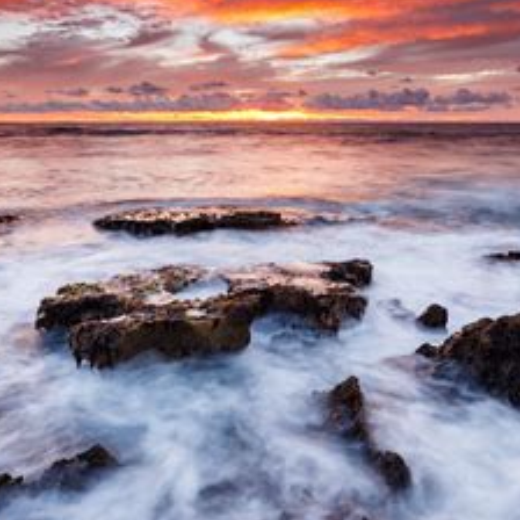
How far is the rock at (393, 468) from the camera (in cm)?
460.7
